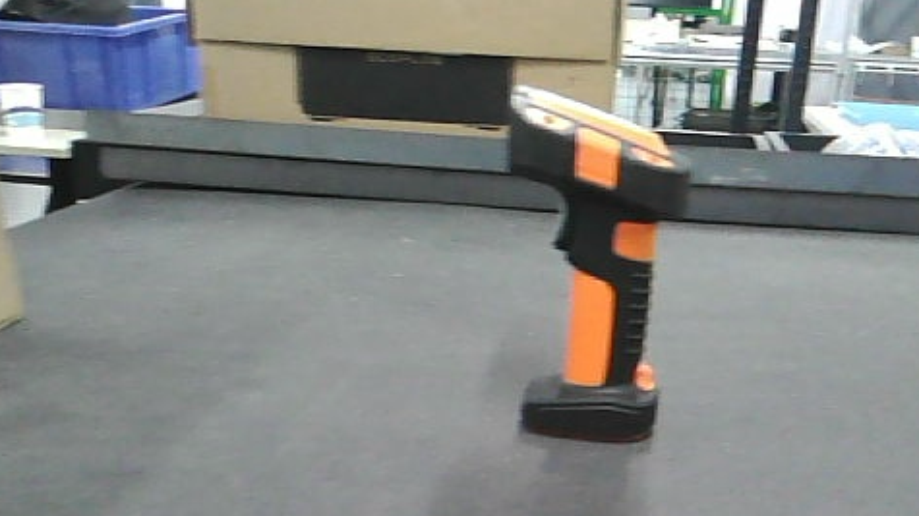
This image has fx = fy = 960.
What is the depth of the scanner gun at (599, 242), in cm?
49.8
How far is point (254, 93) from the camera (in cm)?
107.1
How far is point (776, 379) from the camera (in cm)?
62.0
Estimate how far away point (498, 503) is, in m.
0.456
